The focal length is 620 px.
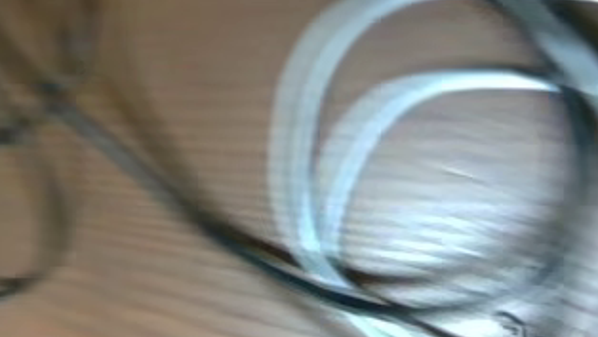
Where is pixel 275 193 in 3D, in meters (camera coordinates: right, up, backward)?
(-0.008, -0.007, -0.187)

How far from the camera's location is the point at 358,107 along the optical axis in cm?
16.8

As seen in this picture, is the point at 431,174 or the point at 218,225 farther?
the point at 218,225

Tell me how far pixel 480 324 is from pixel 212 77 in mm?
101

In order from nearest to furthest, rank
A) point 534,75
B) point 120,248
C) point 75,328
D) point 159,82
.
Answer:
point 534,75, point 159,82, point 120,248, point 75,328

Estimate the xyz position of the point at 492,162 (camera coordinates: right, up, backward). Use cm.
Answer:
(4.5, 0.1, -15.8)

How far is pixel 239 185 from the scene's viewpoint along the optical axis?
0.191 meters

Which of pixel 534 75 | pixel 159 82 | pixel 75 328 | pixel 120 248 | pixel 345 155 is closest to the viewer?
pixel 534 75

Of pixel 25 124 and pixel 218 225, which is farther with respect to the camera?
pixel 25 124

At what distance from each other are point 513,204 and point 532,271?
0.017m

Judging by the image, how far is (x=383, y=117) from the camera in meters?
0.166

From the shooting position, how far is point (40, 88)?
0.714ft

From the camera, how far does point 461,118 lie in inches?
6.21

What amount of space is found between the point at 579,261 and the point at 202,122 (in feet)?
0.351

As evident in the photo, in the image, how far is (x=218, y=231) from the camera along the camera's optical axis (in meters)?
0.200

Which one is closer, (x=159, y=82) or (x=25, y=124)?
(x=159, y=82)

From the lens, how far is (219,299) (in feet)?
0.683

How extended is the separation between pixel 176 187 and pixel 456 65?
0.096 m

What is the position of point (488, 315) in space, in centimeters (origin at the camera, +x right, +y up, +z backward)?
(4.8, -3.8, -16.9)

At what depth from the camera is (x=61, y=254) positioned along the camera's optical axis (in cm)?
23.8

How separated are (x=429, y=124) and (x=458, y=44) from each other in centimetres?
2.0

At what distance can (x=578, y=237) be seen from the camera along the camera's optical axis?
0.155 metres

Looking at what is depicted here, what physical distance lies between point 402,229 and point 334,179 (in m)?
0.023
